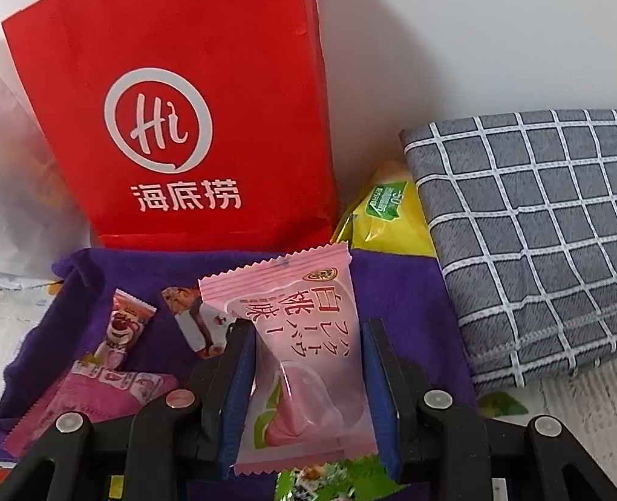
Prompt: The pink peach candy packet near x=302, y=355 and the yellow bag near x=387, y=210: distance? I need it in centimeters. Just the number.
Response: 21.8

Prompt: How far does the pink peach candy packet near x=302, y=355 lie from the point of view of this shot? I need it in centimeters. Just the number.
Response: 10.1

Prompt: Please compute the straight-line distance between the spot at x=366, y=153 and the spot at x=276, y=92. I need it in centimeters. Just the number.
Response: 16.4

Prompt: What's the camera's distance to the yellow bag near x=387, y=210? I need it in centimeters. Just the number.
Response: 29.9

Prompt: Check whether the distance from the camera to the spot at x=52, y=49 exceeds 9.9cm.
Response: yes

